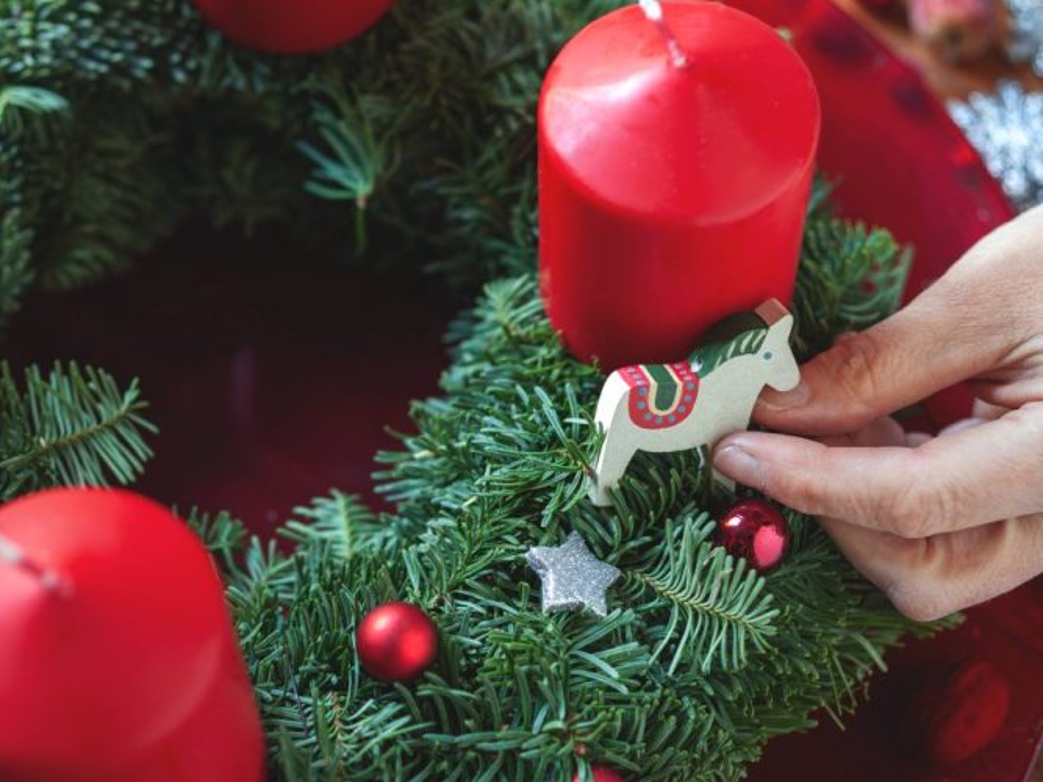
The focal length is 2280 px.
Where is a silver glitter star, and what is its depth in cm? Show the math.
Position in the image: (573, 576)
Endpoints: (529, 551), (607, 604)
Span in the image = √((607 − 529)² + (604 − 551)²) = 94 px
Real span ≈ 2.0 cm
Distance = focal length × real span / span in the image = 2280 × 2.0 / 94 = 48.5 cm
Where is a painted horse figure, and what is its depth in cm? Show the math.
Position in the image: (693, 394)
Endpoints: (596, 460), (793, 324)
Span in the image = √((793 − 596)² + (460 − 324)²) = 239 px
Real span ≈ 5.1 cm
Distance = focal length × real span / span in the image = 2280 × 5.1 / 239 = 48.7 cm
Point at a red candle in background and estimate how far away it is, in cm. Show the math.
Position in the image: (671, 177)
Endpoints: (618, 365), (718, 5)
Span in the image = √((718 − 618)² + (365 − 5)²) = 374 px
Real span ≈ 7.6 cm
Distance = focal length × real span / span in the image = 2280 × 7.6 / 374 = 46.3 cm
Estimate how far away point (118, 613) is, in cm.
39.7
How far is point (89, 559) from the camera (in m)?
0.398
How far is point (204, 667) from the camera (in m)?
0.408
